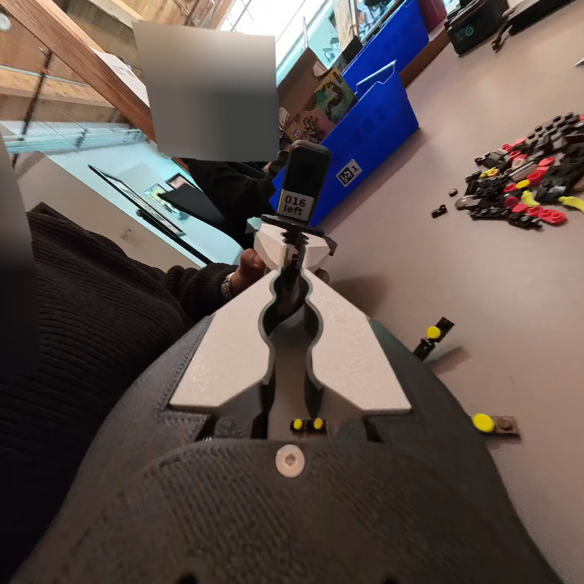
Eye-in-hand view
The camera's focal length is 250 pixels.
**Question:** Distance of the grey table at column 442, row 284 from the lens?
**Answer:** 19.8 cm.

**Question:** Distance of pixel column 71, row 52 from the lens?
**Answer:** 143.0 cm.

**Question:** Distance of pixel column 129, row 102 from the lens?
**Answer:** 154.9 cm.

**Question:** Distance of pixel column 459, row 170 from the lens?
**Answer:** 26.9 cm.

